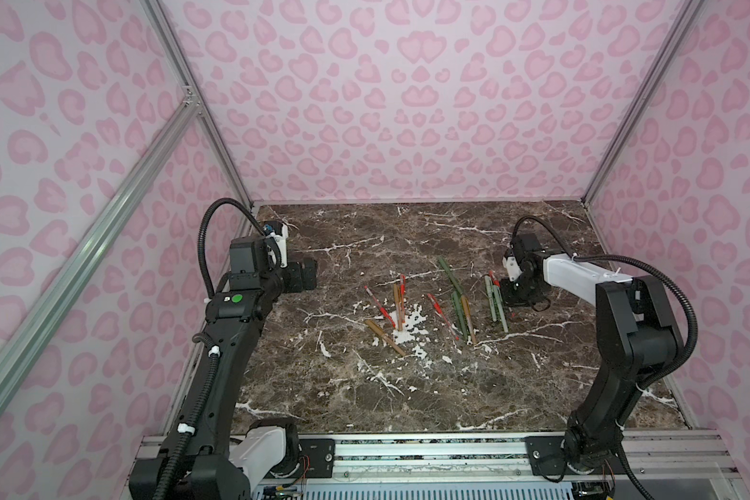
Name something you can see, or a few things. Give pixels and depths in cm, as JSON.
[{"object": "gold pen thin", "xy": [465, 299], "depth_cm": 98.6}, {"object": "aluminium frame diagonal", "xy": [154, 153], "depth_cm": 78.7}, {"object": "dark green pen short", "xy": [456, 301], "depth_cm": 97.4}, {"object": "dark green pen long", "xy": [440, 258], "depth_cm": 107.0}, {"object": "gold pen", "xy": [397, 289], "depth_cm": 100.4}, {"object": "gold pen", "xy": [376, 329], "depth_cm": 93.2}]
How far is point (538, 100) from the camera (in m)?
0.994
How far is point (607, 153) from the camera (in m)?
1.110
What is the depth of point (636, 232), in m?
1.043
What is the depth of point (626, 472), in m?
0.725
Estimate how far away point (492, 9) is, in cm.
83.0
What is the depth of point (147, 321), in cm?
81.1
